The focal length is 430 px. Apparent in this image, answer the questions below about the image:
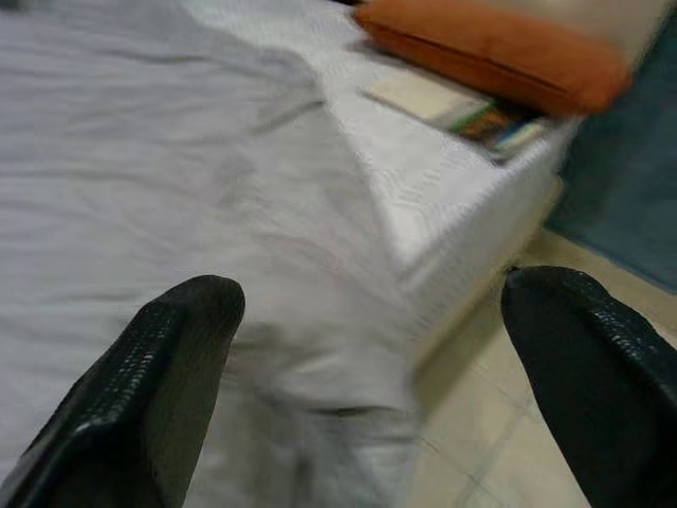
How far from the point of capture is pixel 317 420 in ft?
1.181

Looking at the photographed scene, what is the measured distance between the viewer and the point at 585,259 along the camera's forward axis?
107.3 centimetres

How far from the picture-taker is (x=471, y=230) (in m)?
0.563

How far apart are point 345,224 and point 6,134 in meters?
0.424

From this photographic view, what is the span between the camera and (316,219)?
0.432 meters

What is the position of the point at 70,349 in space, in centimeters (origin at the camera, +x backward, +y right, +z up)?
(-31.1, -20.0, -7.2)

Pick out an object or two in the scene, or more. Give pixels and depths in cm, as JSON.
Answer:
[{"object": "grey blanket", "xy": [191, 212], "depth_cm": 43.2}]

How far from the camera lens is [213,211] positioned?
0.437 meters

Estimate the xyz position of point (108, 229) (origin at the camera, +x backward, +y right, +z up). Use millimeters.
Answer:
(-402, -222, 23)

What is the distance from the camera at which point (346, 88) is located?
0.739 m

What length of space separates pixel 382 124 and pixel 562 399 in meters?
0.619

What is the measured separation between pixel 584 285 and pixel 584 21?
0.957 meters

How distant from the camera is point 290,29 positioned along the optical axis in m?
0.913

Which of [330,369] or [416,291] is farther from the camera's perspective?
[416,291]

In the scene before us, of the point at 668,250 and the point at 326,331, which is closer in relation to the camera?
the point at 326,331

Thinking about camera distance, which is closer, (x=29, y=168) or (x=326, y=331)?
(x=326, y=331)

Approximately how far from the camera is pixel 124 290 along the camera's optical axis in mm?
354
